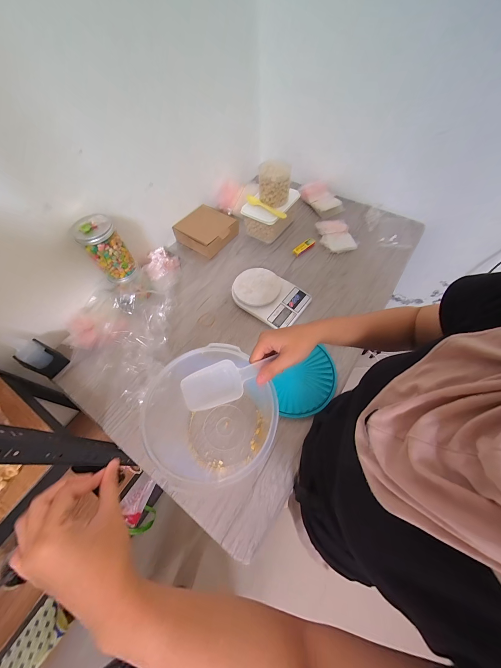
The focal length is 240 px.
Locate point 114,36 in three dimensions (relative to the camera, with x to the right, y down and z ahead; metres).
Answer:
(-0.237, -0.517, 0.414)

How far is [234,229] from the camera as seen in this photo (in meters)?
0.788

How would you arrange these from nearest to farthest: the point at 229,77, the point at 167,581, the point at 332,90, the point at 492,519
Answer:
the point at 492,519 → the point at 332,90 → the point at 229,77 → the point at 167,581

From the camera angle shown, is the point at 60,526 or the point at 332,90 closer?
the point at 60,526

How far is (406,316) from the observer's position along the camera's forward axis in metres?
0.355

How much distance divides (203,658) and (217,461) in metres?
0.304

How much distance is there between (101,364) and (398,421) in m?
0.609

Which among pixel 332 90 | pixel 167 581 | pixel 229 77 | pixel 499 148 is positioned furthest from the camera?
pixel 167 581

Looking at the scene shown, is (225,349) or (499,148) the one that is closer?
(225,349)

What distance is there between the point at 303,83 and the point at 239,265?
44.2 cm

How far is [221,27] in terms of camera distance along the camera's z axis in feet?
1.062

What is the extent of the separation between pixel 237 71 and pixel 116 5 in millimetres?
202

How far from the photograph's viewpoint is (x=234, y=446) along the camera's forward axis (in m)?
0.510

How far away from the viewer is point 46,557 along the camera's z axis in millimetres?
183

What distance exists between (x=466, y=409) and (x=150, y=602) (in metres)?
0.299

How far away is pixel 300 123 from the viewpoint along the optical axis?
489 mm

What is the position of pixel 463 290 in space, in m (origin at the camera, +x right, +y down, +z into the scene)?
(0.246, -0.050, 0.275)

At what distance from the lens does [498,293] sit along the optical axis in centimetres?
25.3

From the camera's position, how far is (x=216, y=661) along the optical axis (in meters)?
0.195

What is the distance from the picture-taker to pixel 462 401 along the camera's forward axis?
0.185 meters

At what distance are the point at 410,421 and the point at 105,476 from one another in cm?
30.4

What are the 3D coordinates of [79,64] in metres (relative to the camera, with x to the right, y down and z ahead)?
(-0.324, -0.509, 0.450)

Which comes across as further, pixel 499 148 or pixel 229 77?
pixel 499 148
